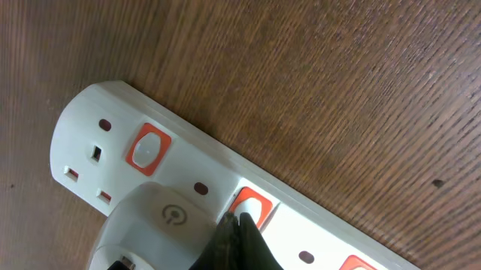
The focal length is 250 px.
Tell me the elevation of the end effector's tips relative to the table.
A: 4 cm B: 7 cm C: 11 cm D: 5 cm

A

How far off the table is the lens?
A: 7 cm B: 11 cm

B

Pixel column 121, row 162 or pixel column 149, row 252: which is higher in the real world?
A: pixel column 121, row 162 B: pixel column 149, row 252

B

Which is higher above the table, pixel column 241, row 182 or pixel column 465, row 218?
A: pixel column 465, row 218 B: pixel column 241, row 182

B

